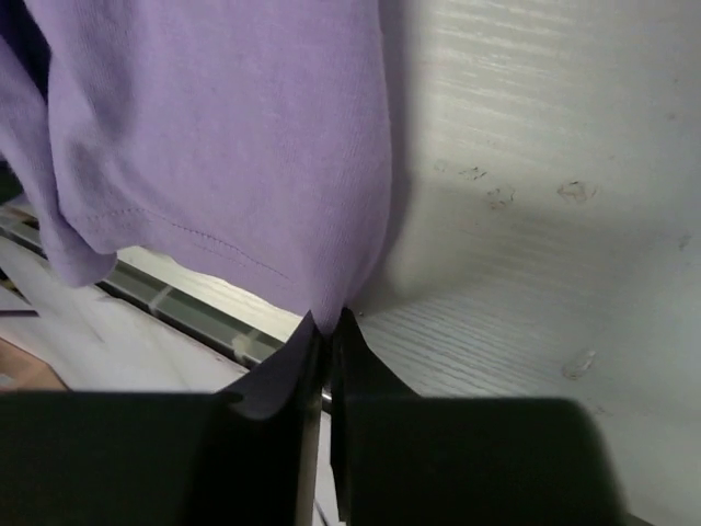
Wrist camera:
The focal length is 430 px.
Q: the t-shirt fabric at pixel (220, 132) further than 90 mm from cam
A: yes
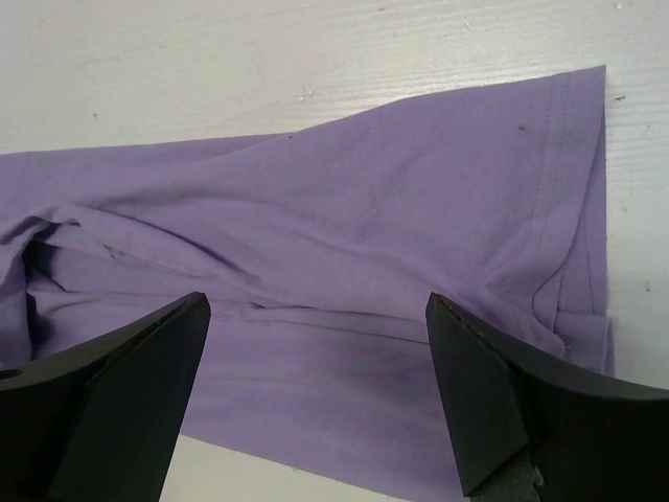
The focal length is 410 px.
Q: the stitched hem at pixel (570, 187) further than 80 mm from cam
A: yes
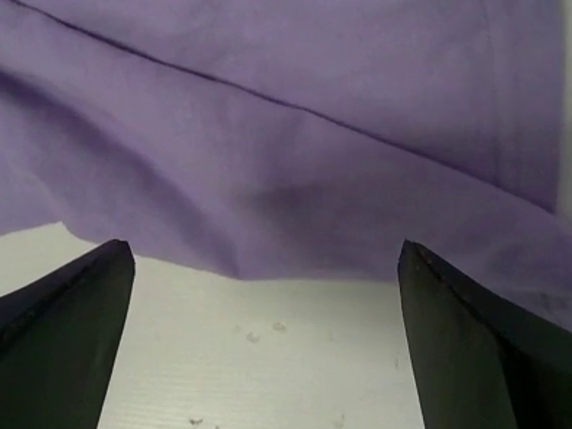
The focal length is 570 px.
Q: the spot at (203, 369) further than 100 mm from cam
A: yes
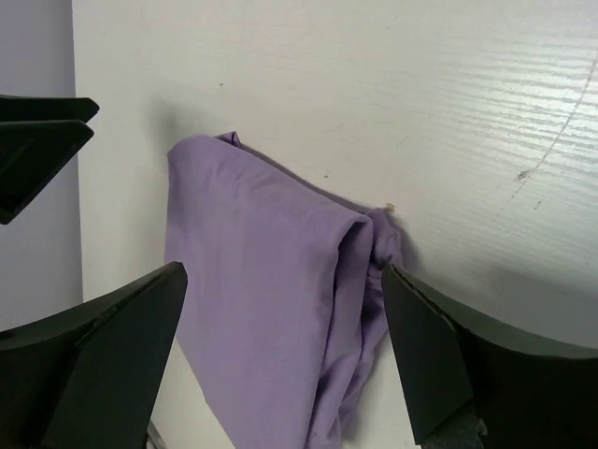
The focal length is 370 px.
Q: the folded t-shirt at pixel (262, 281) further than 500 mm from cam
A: no
